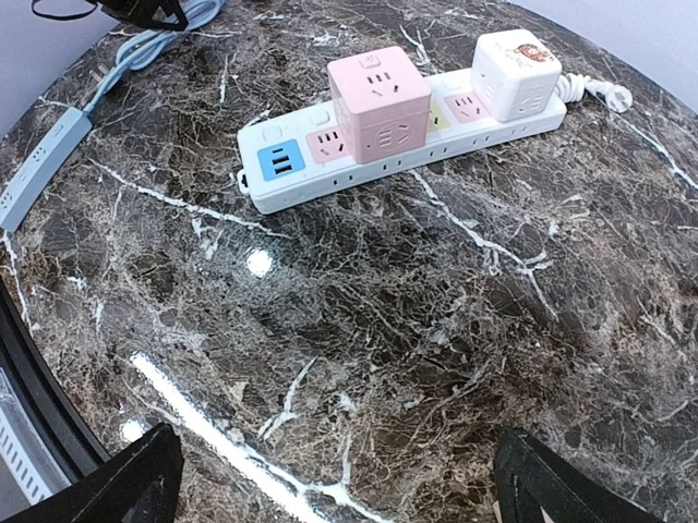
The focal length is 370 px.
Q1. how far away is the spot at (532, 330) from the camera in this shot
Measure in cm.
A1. About 25.3 centimeters.

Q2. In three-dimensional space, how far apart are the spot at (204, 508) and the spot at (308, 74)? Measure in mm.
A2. About 415 millimeters.

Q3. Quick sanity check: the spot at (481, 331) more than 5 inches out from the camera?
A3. Yes.

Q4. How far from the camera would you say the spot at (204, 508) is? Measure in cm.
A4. About 22.6 centimeters.

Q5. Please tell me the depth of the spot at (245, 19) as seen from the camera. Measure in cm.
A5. About 42.1 centimeters.

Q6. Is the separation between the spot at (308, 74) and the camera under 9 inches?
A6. No.

